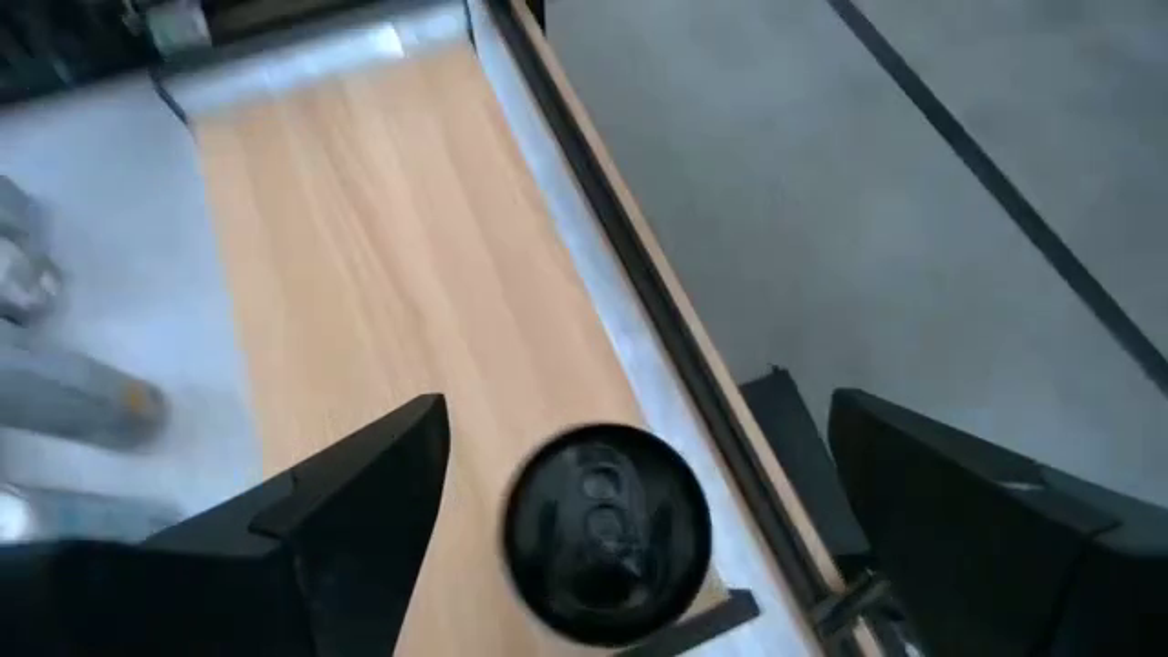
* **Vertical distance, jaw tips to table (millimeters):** 341
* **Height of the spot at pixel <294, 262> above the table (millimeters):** 141
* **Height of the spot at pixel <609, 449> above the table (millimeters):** 292
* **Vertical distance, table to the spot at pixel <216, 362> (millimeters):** 0
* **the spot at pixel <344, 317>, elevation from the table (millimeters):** 140
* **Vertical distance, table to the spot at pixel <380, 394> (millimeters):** 139
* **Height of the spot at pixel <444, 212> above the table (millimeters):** 141
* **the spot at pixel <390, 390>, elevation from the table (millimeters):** 139
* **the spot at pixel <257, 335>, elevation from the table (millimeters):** 141
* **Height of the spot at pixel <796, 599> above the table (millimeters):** 0
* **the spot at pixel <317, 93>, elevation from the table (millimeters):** 145
